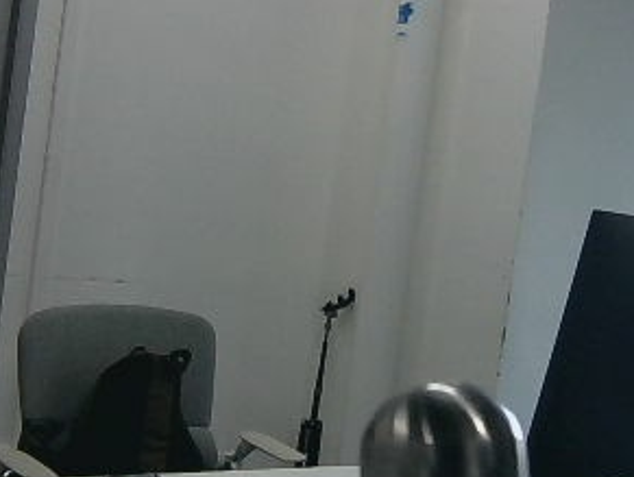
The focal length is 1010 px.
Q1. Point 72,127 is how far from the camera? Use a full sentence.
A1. The range from the camera to point 72,127 is 8.8 ft.

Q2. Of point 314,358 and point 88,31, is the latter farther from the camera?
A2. no

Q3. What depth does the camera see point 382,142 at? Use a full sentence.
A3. The depth of point 382,142 is 9.3 ft.

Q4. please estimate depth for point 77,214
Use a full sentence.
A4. The z-distance from the camera to point 77,214 is 8.9 ft.

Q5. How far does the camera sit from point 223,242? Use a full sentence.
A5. Looking through the camera, point 223,242 is about 9.6 ft away.

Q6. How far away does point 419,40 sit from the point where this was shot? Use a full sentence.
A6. Point 419,40 has a depth from the camera of 9.0 ft.

